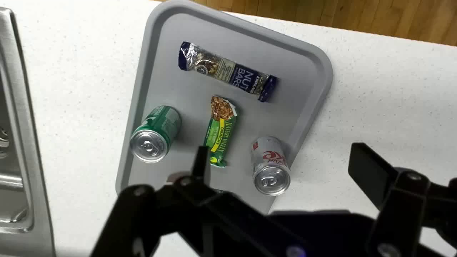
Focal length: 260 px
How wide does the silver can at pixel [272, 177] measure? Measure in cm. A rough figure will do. About 5 centimetres.
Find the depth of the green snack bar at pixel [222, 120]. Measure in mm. Roughly 443 millimetres.
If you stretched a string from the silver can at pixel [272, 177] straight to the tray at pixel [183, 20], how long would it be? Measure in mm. They're about 277 millimetres apart.
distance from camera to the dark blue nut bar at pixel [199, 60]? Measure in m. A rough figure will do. The depth is 0.41 metres.
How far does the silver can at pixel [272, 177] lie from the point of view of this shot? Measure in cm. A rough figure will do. It's about 39 centimetres away.
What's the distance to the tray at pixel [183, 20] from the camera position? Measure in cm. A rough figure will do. About 41 centimetres.
